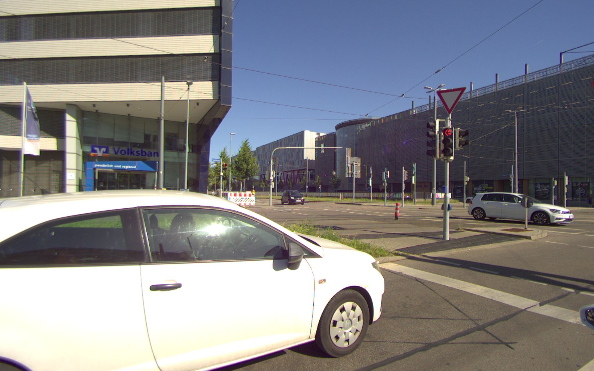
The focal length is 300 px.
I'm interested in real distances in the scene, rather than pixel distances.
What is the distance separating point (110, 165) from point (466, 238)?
29316mm

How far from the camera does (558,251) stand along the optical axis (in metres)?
7.35

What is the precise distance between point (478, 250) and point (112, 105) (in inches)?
1211

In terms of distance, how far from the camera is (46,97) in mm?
25950

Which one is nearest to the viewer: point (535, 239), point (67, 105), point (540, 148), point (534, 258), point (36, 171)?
point (534, 258)

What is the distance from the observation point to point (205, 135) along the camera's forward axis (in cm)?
3116

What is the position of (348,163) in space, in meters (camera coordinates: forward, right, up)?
(34.65, 5.60, 2.70)

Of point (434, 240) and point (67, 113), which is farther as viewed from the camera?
point (67, 113)

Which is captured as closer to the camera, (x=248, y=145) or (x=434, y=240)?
(x=434, y=240)

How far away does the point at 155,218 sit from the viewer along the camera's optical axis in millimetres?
2289

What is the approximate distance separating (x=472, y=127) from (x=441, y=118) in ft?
217

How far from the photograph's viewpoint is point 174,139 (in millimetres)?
36878

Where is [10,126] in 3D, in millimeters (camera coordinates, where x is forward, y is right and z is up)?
(27154, -25710, 5223)

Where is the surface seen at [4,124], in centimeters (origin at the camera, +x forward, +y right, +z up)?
(2707, -2621, 539)

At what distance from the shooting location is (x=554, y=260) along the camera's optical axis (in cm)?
642

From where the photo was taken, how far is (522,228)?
1060 centimetres

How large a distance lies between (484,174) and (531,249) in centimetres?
6523

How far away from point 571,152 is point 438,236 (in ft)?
194

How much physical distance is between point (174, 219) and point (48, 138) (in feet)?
111

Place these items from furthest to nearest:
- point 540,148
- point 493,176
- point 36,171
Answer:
point 493,176, point 540,148, point 36,171

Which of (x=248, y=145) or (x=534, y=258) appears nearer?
(x=534, y=258)

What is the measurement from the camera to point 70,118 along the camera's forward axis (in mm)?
26686

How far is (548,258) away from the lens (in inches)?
260
